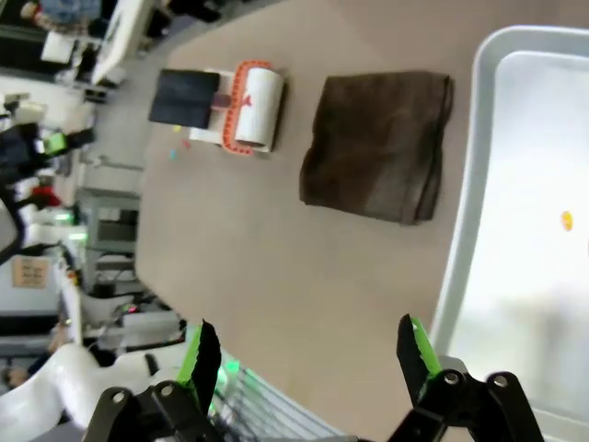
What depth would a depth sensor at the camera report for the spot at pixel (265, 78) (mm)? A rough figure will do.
From the viewpoint of this photo, the spot at pixel (265, 78) is 422 mm away.
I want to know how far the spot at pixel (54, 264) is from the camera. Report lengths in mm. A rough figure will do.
In camera coordinates, the spot at pixel (54, 264) has a depth of 2380 mm.
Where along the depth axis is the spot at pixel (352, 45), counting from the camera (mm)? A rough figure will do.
Measured from the camera, the spot at pixel (352, 45) is 379 mm away.
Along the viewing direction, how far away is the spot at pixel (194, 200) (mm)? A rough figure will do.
The z-distance from the camera to the spot at pixel (194, 200) is 610 mm.
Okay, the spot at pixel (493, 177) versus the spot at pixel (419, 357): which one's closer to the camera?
In this photo, of the spot at pixel (493, 177) and the spot at pixel (419, 357), the one closer to the camera is the spot at pixel (419, 357).
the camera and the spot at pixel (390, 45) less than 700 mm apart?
Yep
